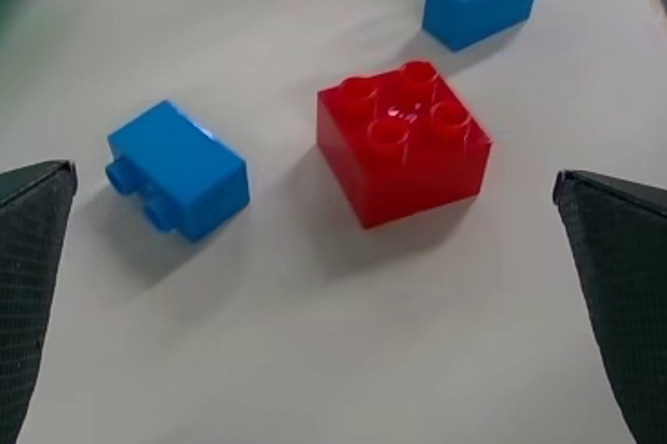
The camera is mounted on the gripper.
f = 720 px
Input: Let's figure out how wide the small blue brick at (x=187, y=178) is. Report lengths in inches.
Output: 1.0 in.
